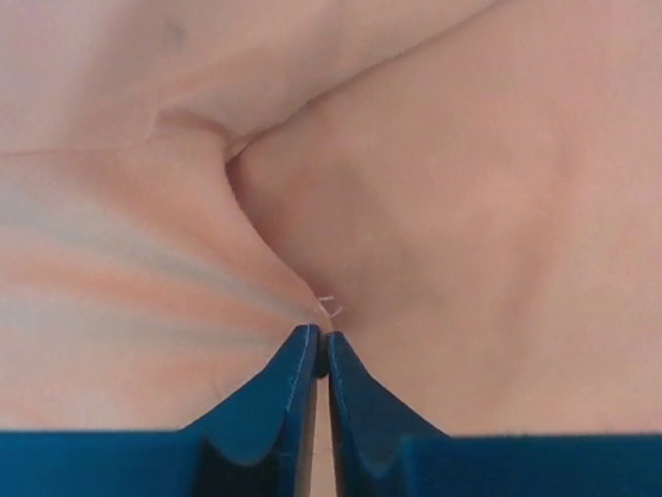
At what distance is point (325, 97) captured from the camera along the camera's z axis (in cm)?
16.4

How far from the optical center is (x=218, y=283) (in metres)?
0.181

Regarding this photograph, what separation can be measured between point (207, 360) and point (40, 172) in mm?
86

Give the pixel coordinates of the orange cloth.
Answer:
(515, 214)

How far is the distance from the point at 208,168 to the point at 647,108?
0.128m

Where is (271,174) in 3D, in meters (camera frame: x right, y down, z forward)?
(-0.019, -0.023, 0.174)

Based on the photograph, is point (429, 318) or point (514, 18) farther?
point (429, 318)

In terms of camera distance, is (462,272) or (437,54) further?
(462,272)

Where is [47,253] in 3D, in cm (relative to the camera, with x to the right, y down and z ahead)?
(-10.1, 0.2, 19.1)

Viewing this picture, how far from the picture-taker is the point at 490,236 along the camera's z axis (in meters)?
0.173

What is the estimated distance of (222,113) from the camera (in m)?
0.165

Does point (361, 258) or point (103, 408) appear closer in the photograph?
point (361, 258)

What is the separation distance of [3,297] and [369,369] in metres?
0.161

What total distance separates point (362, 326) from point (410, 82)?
82mm

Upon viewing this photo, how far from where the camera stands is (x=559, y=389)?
0.189 metres

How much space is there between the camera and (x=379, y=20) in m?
0.150

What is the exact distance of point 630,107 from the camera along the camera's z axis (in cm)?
15.4

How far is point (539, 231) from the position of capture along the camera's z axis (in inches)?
6.70
